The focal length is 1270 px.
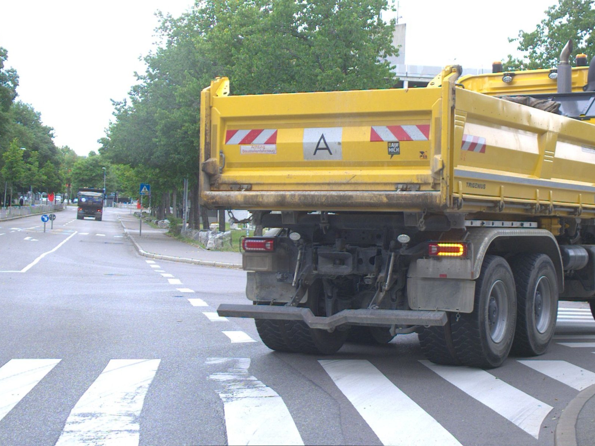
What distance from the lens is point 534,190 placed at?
12.5 meters

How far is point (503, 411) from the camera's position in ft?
31.7

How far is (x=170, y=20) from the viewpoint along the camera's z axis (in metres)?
59.7

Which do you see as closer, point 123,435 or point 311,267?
point 123,435

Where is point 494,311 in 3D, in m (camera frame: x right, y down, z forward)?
(1.80, 0.81, 11.70)

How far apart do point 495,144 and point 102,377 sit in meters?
4.09

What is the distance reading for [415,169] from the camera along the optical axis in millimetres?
11030

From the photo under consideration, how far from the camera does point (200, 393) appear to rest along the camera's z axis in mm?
10458

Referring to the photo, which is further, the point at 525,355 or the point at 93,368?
the point at 525,355

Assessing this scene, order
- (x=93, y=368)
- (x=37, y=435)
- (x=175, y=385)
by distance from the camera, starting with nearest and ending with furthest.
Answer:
1. (x=37, y=435)
2. (x=175, y=385)
3. (x=93, y=368)

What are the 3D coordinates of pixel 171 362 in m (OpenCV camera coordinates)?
(-1.21, 1.34, 12.28)

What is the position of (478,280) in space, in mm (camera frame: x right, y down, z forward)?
(1610, 508, 11395)

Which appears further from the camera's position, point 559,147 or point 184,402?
point 559,147

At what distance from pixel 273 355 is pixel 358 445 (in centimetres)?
480

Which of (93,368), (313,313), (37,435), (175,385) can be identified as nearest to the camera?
(37,435)

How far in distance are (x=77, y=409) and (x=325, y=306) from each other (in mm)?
3684

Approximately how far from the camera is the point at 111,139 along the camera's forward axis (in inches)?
2700

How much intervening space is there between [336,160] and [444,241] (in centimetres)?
136

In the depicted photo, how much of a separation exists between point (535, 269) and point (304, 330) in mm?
2448

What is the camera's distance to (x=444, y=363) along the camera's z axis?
11.9 m

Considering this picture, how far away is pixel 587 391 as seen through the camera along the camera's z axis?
10.9 metres

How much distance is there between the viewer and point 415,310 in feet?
38.6

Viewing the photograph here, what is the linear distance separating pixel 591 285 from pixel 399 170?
4.84 meters
